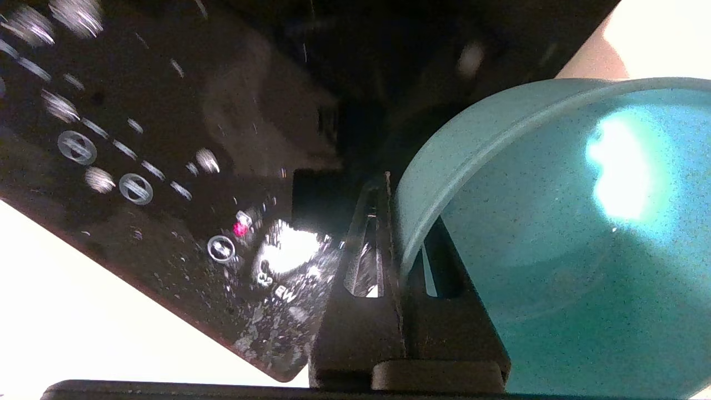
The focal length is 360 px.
Please tell me the depth of the light blue round plastic bowl at <555, 233> as seen from the camera. In meters, please.
0.161 m
depth of the surface at <544, 349>
In meters, please.
0.155 m
Give me the depth of the surface at <26, 363>. In meters, please.
0.178 m
Which is nearer to us in this shot, the surface at <211, 328> or the surface at <78, 185>?
the surface at <78, 185>
If you stretched a string from the surface at <315, 197> straight to the light blue round plastic bowl at <555, 233>, how long would it be, in meters?
0.109 m
